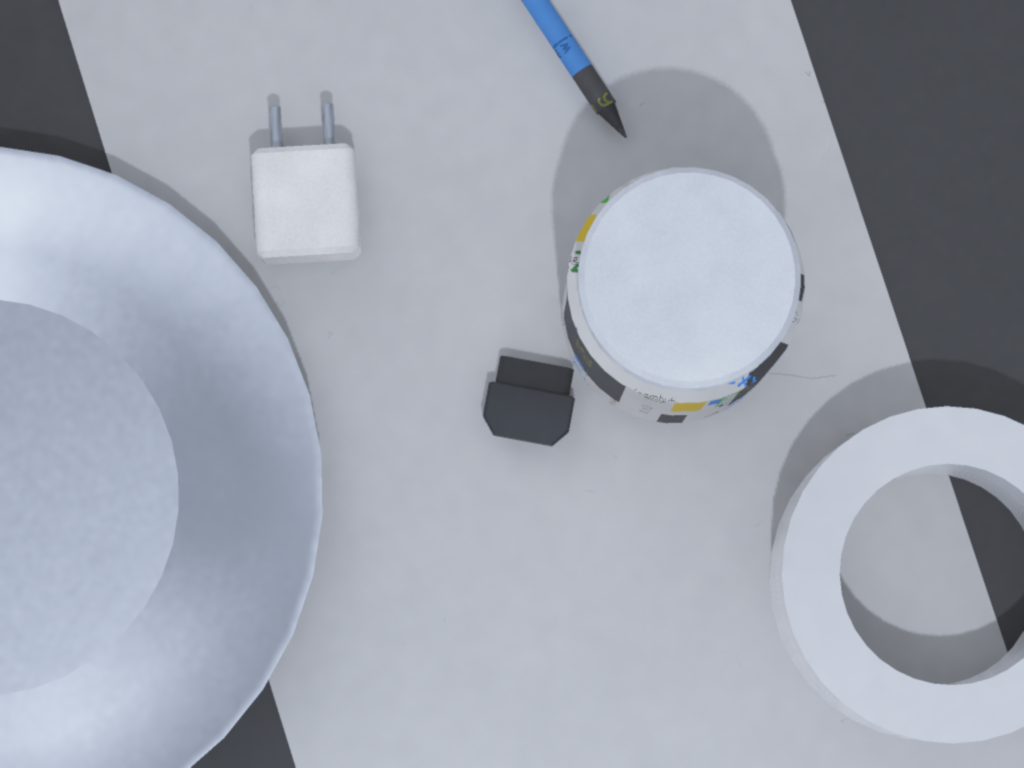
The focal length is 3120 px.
> Distance between the plug @ 305,197 and the jar @ 681,294 please
Reply in plain English.
~0.159 m
> Give me the direct distance from the spot at pixel 305,621 to the spot at pixel 348,625. Reply in plain English.
Roughly 0.015 m.
> The plug @ 305,197: more than 0.5 m from the lens or not? Answer yes or no.
yes
> How much distance separates the camera from the jar @ 681,294? Reply in plain English.
1.023 m.
> At what distance from the camera does the spot at pixel 1016,462 appear? Reply in plain English.
Looks like 1.076 m.
> Let me check the distance from the spot at pixel 1015,595 to the spot at pixel 416,261. Reply in plain English.
Roughly 0.247 m.
